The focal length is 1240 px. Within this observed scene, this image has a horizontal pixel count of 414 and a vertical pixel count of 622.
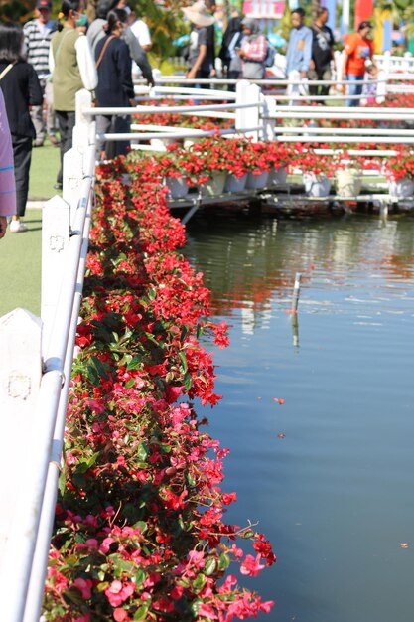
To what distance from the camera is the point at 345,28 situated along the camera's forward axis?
4056 centimetres

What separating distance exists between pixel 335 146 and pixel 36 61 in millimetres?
4593

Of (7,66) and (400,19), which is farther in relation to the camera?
(400,19)

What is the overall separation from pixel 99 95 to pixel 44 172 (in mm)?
2382

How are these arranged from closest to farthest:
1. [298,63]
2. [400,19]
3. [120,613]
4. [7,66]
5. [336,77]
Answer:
[120,613] → [7,66] → [298,63] → [336,77] → [400,19]

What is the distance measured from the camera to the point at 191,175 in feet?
45.8

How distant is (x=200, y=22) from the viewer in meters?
20.0

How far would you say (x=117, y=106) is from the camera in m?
13.5

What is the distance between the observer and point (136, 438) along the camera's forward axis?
13.9 feet

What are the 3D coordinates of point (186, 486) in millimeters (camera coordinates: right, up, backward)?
(-68, -574, -4070)

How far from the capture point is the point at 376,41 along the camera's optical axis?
151 ft

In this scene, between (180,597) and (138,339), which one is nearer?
(180,597)

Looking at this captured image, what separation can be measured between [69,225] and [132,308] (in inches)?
25.7

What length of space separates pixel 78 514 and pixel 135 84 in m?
17.6

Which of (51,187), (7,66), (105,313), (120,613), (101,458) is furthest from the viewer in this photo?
(51,187)

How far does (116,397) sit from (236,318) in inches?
220

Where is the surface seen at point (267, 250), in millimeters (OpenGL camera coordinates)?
(659, 654, -13523)

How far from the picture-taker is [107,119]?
43.3 feet

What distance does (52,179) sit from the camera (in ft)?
48.9

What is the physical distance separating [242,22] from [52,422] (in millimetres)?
19237

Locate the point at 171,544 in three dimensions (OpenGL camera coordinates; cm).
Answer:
(-11, -70, -373)

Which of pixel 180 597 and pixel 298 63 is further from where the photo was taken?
pixel 298 63

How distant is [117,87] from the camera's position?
43.8ft
